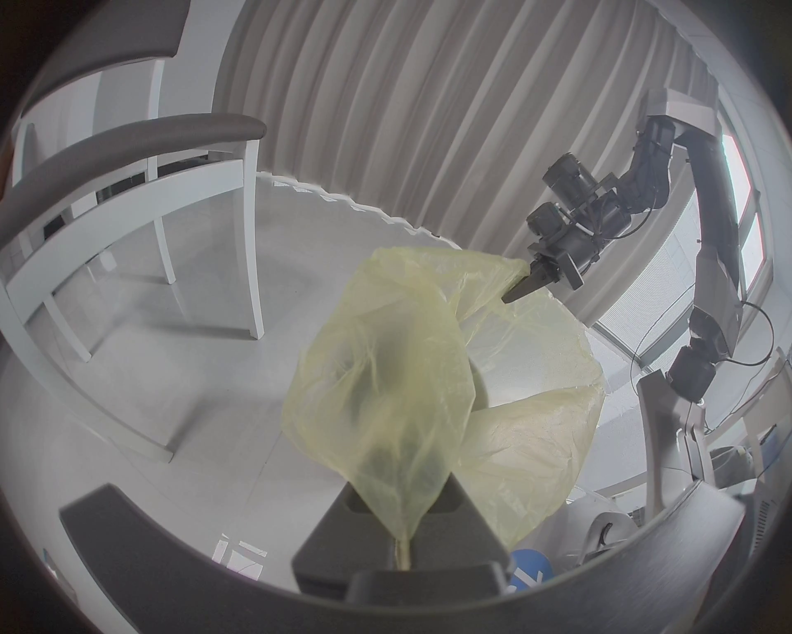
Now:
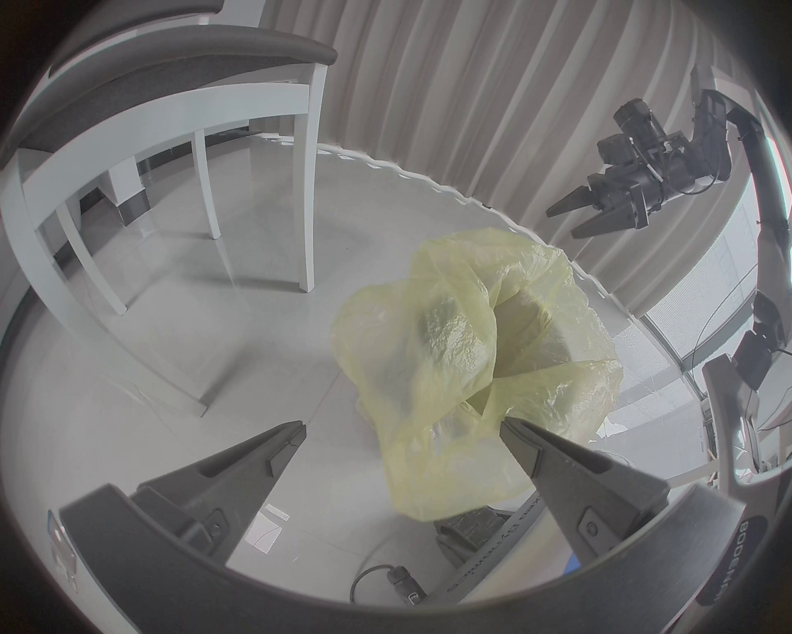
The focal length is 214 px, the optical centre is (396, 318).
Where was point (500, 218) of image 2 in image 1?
[449, 245]
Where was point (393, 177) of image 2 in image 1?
[346, 210]
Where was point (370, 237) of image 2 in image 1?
[319, 277]
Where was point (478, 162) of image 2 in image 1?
[426, 194]
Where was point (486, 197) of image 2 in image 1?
[435, 227]
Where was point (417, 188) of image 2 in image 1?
[369, 221]
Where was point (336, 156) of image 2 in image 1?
[292, 188]
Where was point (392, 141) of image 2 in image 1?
[345, 174]
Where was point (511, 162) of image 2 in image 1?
[457, 192]
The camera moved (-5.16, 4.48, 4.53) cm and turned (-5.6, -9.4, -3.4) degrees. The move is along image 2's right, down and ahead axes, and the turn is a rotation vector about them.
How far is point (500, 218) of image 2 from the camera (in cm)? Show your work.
Match in image 1: (449, 245)
Lens distortion: too large to triangulate
Depth ≈ 118.8 cm
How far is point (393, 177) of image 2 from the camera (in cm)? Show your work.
Match in image 1: (346, 210)
Lens distortion: too large to triangulate
Depth ≈ 109.6 cm
